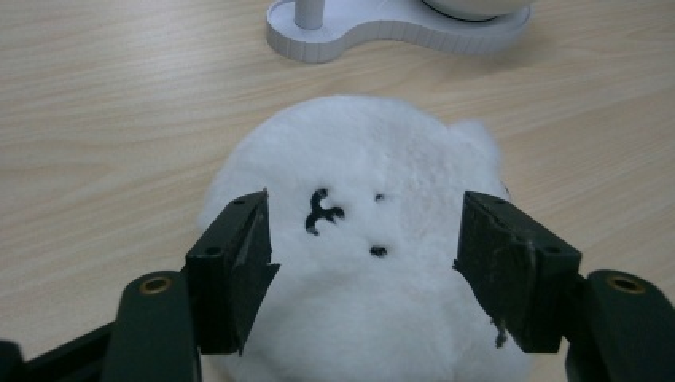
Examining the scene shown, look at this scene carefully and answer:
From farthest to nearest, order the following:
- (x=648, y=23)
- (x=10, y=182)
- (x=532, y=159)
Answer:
(x=648, y=23)
(x=532, y=159)
(x=10, y=182)

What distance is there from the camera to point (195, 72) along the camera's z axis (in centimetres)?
21.4

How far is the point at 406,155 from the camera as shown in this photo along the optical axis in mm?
172

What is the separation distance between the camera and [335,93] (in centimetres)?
22.4

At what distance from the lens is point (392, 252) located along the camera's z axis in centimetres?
14.8

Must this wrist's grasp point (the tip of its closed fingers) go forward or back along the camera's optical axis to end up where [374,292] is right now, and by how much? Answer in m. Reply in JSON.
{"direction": "forward", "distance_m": 0.021}

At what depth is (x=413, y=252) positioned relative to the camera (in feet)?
0.47

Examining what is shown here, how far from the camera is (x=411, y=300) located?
13.3cm

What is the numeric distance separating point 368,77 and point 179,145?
0.13 meters

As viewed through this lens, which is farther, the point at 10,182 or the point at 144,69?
the point at 144,69

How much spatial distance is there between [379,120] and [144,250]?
125 mm

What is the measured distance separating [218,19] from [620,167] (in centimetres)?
29.5

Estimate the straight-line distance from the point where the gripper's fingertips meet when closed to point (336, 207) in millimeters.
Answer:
44

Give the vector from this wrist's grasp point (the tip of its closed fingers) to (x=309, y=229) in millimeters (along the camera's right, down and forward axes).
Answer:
(-22, 9, 36)

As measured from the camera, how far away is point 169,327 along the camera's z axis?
0.180ft

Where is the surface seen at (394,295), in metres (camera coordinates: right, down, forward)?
(0.022, 0.040, 0.134)

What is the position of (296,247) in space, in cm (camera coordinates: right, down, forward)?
(-1.6, 2.2, 13.8)

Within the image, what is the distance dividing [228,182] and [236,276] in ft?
0.29

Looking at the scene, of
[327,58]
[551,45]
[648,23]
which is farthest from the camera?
[648,23]

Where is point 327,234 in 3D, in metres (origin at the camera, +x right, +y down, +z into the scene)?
(-0.004, 0.019, 0.148)

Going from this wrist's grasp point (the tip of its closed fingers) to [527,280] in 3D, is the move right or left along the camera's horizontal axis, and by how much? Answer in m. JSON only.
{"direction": "right", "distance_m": 0.030}

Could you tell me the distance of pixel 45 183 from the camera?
0.516ft

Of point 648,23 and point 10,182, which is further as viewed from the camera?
point 648,23

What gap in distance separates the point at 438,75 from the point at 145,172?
202mm

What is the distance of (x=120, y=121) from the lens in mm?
184
